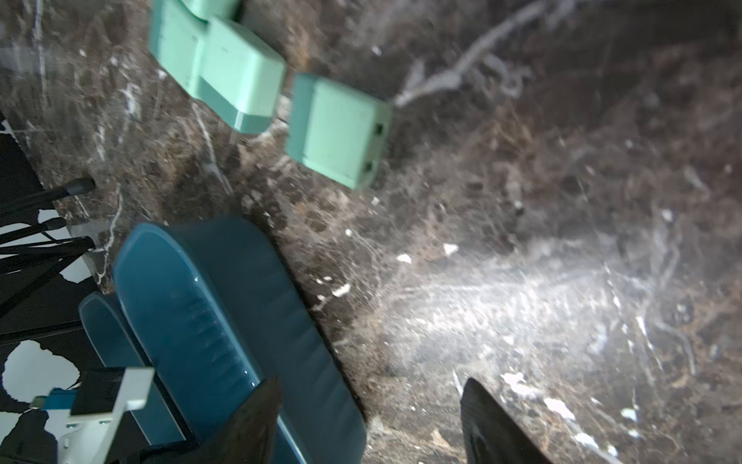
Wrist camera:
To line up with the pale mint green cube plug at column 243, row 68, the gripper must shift left.
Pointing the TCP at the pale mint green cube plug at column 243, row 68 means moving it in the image up.
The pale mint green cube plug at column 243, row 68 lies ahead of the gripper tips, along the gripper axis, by 10 centimeters.
